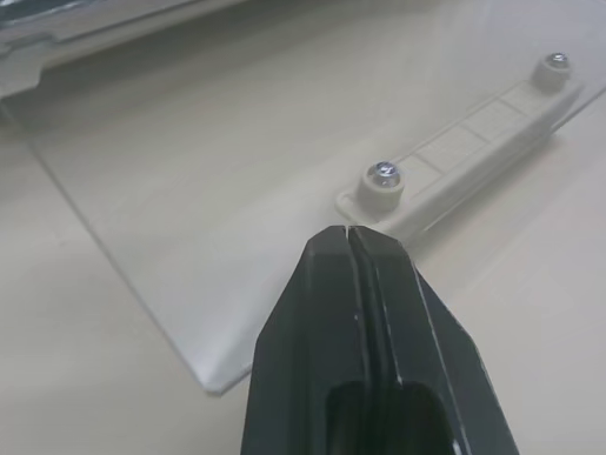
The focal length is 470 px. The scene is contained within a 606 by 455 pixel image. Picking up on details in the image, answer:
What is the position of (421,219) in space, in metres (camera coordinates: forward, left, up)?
(0.136, -0.035, 0.002)

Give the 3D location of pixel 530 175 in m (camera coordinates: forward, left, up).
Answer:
(0.174, -0.087, 0.020)

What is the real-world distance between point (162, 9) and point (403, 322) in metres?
0.160

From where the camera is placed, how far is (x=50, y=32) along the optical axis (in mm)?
155

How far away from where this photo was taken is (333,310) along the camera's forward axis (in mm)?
66

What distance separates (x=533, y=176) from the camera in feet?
0.572

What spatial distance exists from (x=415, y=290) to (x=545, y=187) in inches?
5.03

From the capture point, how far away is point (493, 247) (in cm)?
15.3

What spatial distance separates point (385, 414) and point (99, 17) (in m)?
0.161

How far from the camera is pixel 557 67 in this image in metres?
0.175

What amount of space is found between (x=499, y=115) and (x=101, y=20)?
0.480 ft

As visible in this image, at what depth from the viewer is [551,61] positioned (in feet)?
0.579

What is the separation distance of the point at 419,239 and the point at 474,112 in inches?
2.10

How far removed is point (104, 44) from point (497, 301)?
0.166 metres

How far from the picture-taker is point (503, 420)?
2.28 inches

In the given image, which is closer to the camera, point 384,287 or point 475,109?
point 384,287

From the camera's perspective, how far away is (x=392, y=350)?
0.199 ft

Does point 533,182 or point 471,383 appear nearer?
point 471,383

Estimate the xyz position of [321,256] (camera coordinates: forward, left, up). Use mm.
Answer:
(77, -3, -5)

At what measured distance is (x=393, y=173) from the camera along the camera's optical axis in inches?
4.87
